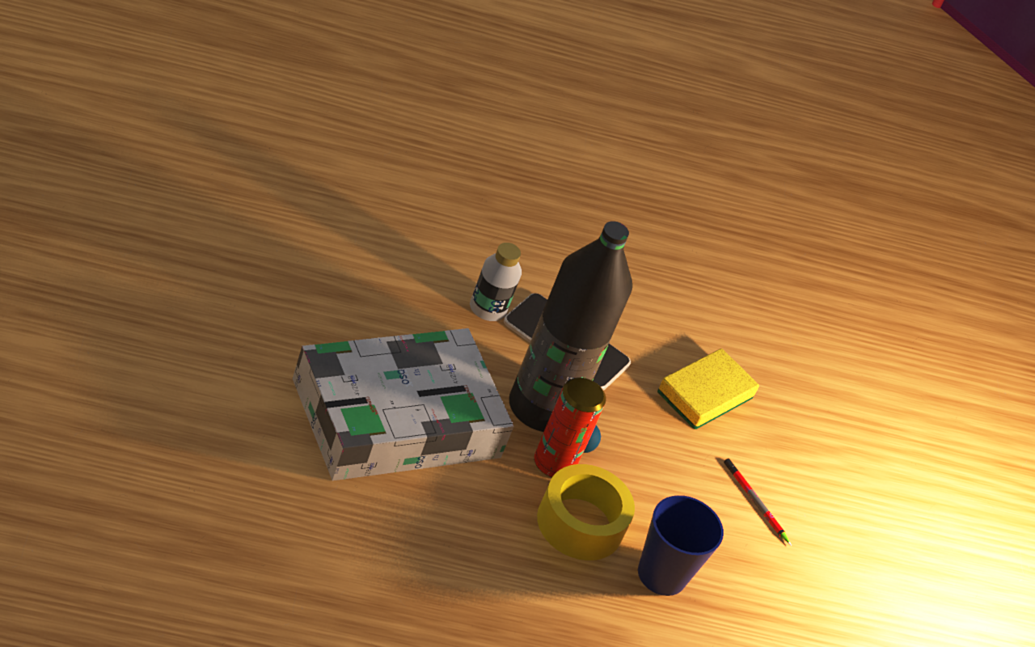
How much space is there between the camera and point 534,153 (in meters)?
3.001

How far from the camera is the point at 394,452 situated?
2.508m

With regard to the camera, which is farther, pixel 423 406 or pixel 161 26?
pixel 161 26

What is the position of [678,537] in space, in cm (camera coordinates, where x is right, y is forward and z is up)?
(18.9, 254.0, -25.2)

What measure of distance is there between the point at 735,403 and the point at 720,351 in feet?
0.256

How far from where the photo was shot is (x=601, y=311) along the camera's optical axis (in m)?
2.496

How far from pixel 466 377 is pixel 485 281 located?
0.566 feet

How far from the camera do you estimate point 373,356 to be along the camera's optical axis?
101.32 inches

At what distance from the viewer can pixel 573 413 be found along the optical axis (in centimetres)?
251.5

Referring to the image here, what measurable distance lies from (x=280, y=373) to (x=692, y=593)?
55.9 cm

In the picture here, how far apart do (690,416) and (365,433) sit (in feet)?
1.491

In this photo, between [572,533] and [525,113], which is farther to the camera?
[525,113]

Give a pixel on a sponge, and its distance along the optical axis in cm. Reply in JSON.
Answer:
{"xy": [707, 388], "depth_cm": 273.7}

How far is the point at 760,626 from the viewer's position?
8.300 feet

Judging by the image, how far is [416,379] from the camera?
8.420ft

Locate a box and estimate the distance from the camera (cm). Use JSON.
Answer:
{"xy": [401, 403], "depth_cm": 253.4}

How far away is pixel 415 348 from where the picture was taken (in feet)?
8.530

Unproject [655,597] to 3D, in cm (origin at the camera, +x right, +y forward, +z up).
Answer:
(16.1, 251.7, -32.0)

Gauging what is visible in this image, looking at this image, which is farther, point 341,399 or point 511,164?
point 511,164
